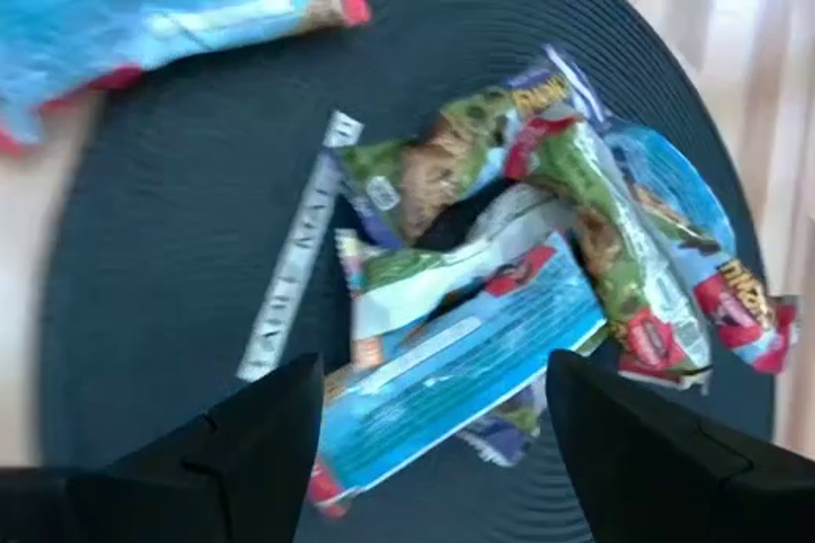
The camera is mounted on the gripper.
Input: If you index the photo as a matrix with rows counted from the top, does the thin white strip located at (292, 258) sit in a later row than the long blue bar located at (460, 353)?
Output: no
Input: If your eyes travel up the frame, which of the long blue bar located at (460, 353) or the thin white strip located at (292, 258) is the final one they meet?
Output: the thin white strip
